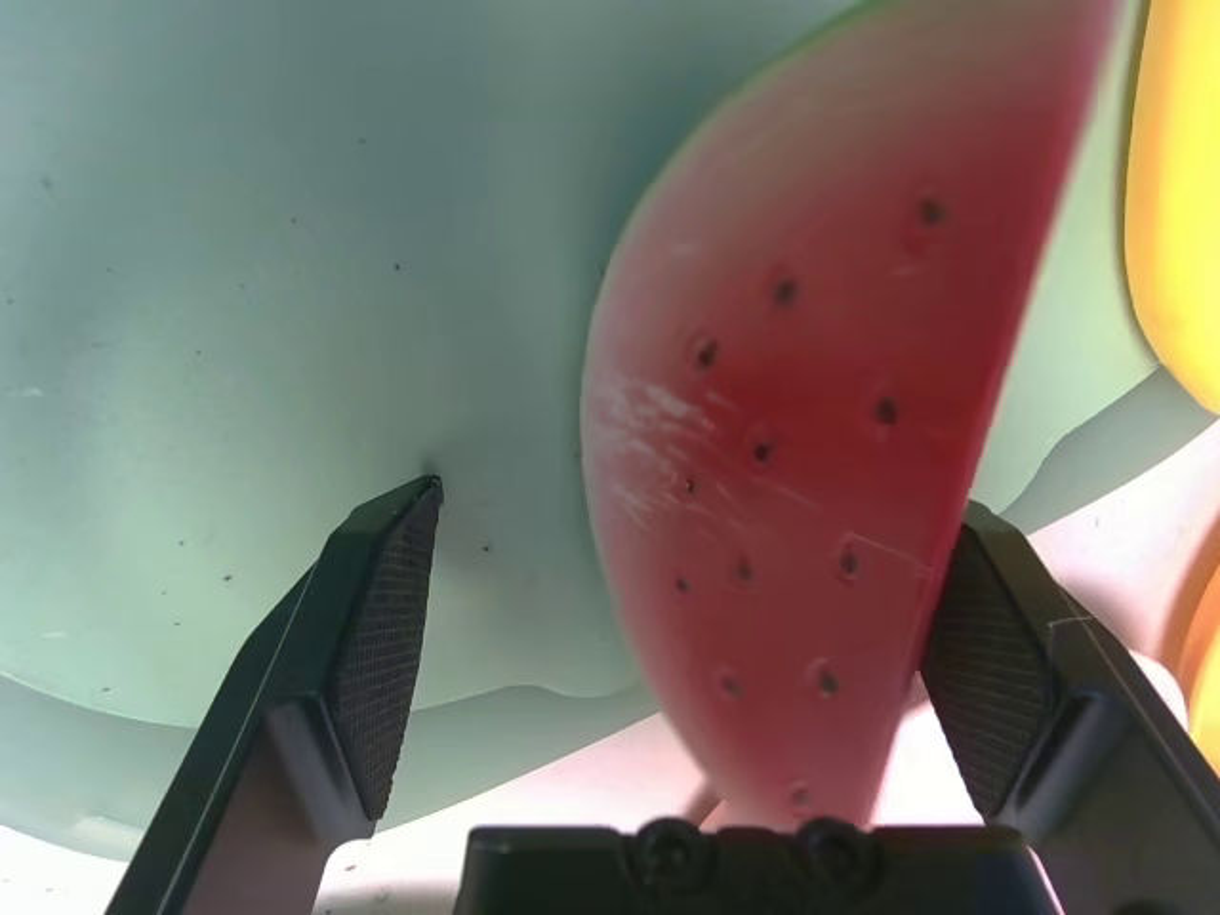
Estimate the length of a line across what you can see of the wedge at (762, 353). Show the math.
Physical span ≈ 5.4 cm
Edge pixels: (599, 303), (990, 424)
Span in pixels = √((990 − 599)² + (424 − 303)²) = 409 px
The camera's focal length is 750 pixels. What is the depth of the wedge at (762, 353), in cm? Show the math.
Depth = focal length × physical span ÷ span in pixels = 750 × 5.4 ÷ 409 = 9.9 cm
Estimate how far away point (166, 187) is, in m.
0.103
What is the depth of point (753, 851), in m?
0.061
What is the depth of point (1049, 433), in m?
0.178
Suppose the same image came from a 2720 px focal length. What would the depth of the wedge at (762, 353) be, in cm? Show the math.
Depth = focal length × physical span ÷ span in pixels = 2720 × 5.4 ÷ 409 = 35.9 cm
